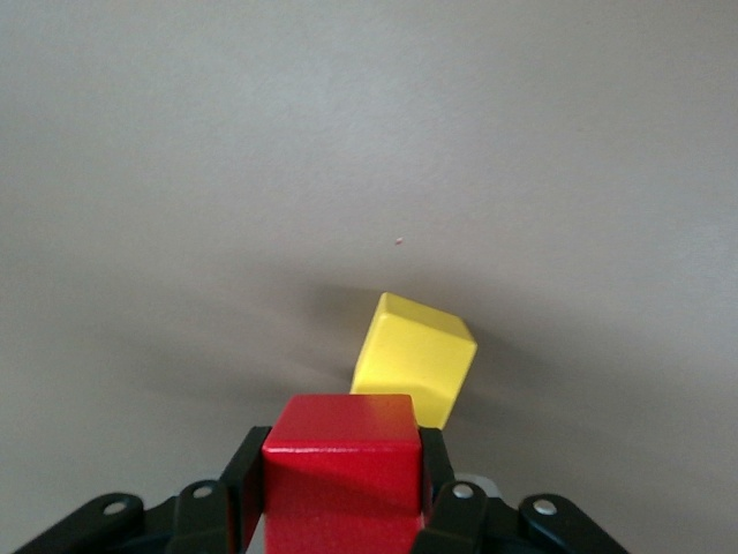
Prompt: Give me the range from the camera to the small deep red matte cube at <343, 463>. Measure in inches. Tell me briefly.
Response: Maybe 5.3 inches.

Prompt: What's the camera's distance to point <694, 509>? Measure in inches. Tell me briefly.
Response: Maybe 11.2 inches.

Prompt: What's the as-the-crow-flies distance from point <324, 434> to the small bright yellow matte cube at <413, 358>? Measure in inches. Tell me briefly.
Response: ~3.3 inches

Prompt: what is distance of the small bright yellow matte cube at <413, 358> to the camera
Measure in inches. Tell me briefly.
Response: Somewhere near 8.6 inches.

